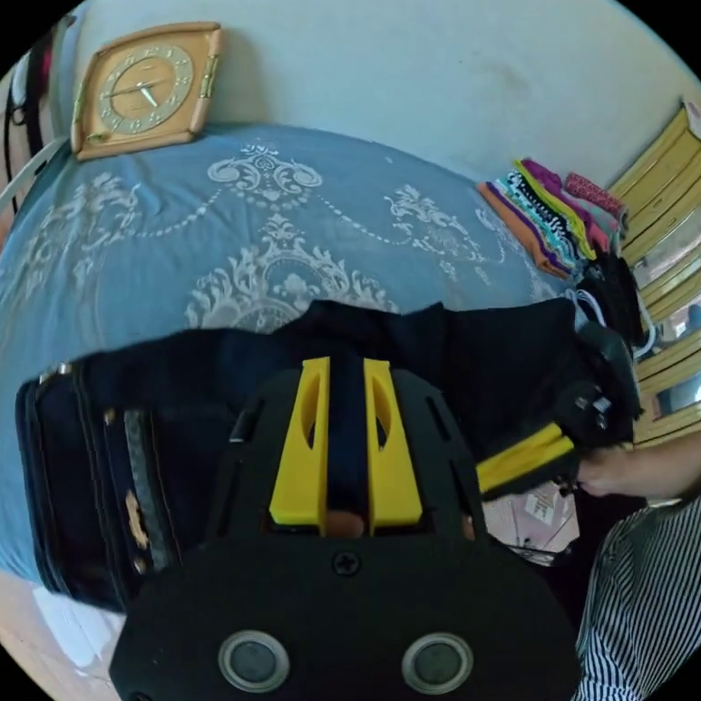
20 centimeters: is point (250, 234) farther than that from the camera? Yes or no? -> yes
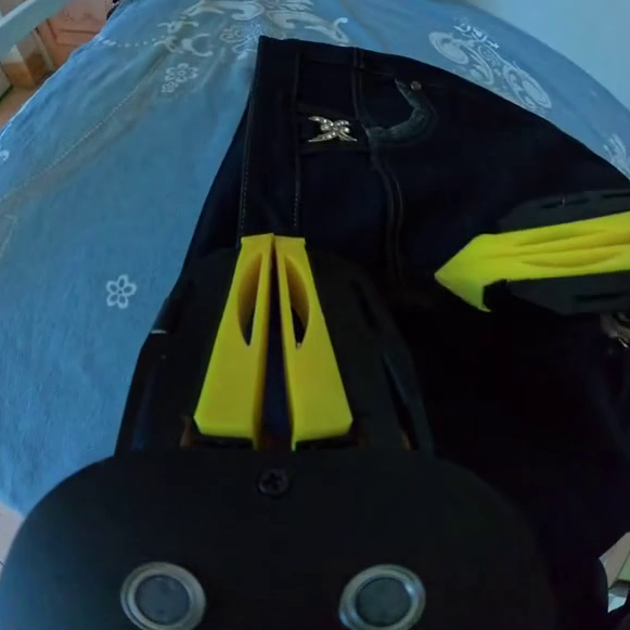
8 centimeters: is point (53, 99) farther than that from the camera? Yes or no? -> yes
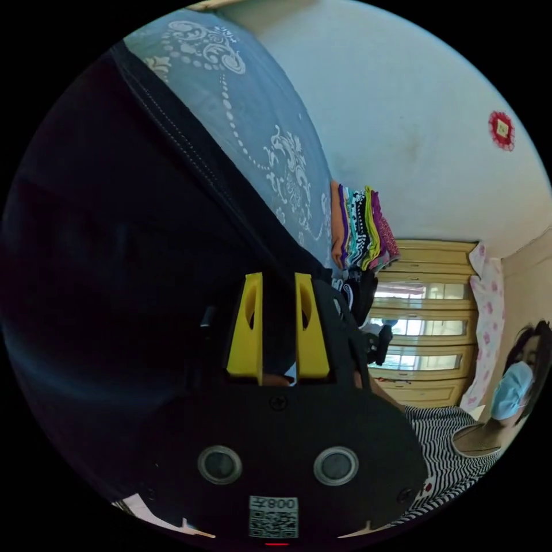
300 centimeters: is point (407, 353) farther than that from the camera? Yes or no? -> no
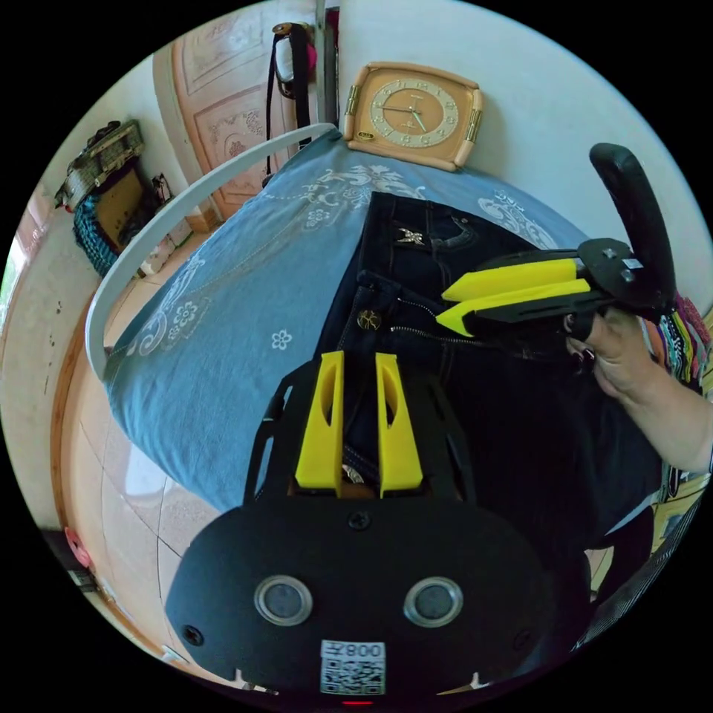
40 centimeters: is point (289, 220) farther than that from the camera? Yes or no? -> no
